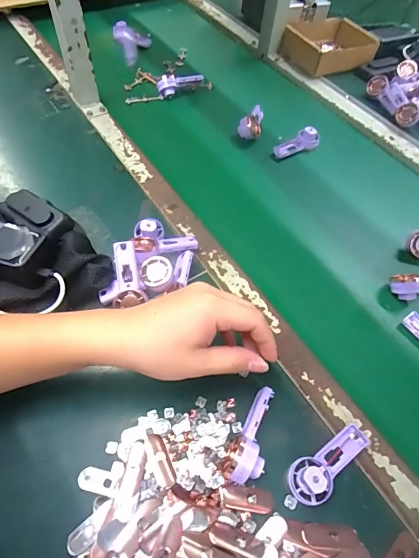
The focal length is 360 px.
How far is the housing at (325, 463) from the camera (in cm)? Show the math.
Opposite edges: (294, 497), (361, 430)
True size ≈ 9.3 cm
Size in the image = √((361 - 294)² + (497 - 430)²) = 95 px
Depth = focal length · true size / size in the image = 360 · 9.3 / 95 = 35.2 cm
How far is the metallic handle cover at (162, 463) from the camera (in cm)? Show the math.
Opposite edges: (150, 430), (172, 488)
True size ≈ 6.1 cm
Size in the image = √((172 - 150)² + (488 - 430)²) = 62 px
Depth = focal length · true size / size in the image = 360 · 6.1 / 62 = 35.4 cm
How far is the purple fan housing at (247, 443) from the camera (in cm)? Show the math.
Opposite edges: (257, 392), (245, 483)
True size ≈ 9.2 cm
Size in the image = √((257 - 245)² + (483 - 392)²) = 92 px
Depth = focal length · true size / size in the image = 360 · 9.2 / 92 = 36.0 cm
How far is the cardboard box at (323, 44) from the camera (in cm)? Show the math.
Opposite edges: (279, 49), (379, 45)
True size ≈ 22.4 cm
Size in the image = √((379 - 279)² + (49 - 45)²) = 100 px
Depth = focal length · true size / size in the image = 360 · 22.4 / 100 = 80.6 cm
